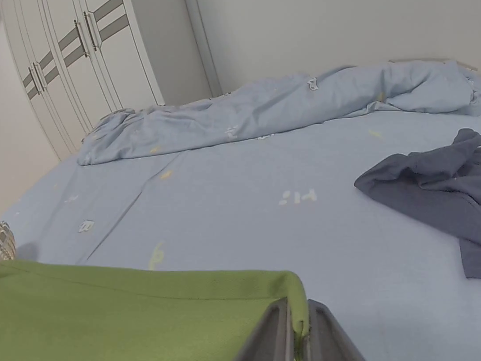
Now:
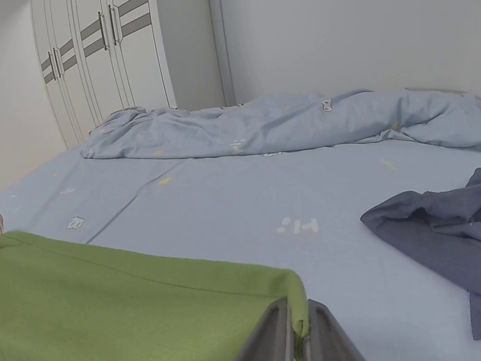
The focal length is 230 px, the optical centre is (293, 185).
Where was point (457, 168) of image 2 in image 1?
[442, 131]
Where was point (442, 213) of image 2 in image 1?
[427, 170]
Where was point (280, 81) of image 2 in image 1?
[264, 66]
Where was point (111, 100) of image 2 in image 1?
[98, 106]
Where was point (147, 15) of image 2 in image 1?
[124, 17]
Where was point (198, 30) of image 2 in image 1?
[176, 25]
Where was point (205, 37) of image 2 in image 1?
[184, 31]
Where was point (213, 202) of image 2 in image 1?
[216, 186]
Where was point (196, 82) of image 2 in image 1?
[181, 77]
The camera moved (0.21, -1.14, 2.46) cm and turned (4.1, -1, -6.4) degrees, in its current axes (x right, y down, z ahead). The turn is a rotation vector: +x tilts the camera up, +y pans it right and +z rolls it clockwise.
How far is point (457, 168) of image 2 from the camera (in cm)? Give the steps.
In image 1: (442, 131)
Lens distortion: too large to triangulate
Depth by eye: about 37.2 cm
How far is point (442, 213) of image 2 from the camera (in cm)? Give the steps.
In image 1: (427, 170)
Lens distortion: too large to triangulate
Depth by eye: about 21.3 cm
